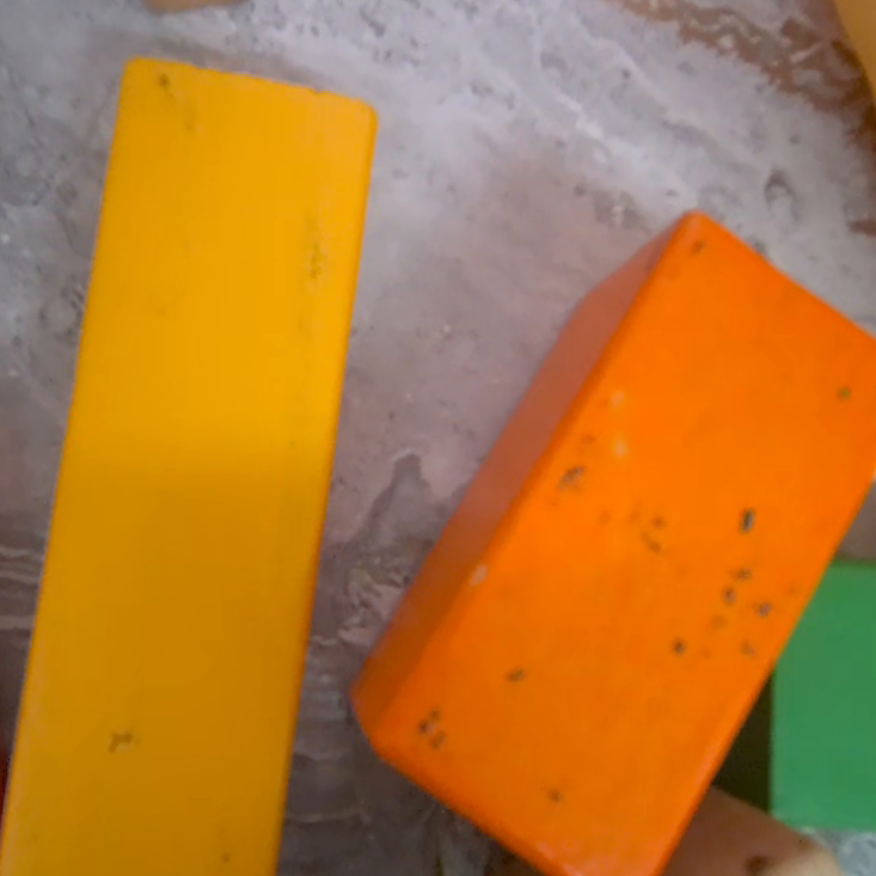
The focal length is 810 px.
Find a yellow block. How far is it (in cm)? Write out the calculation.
Location: (164, 673)
Endpoints: (58, 492), (321, 528)
Size in pixels = sqrt((321 - 58)**2 + (528 - 492)**2) = 265 px
Real size ~ 2.9 cm
Distance from the camera = focal length * real size / size in pixels = 810 * 2.9 / 265 = 8.9 cm
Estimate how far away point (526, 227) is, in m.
0.108
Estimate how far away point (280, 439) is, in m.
0.089
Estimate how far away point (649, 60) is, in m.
0.110
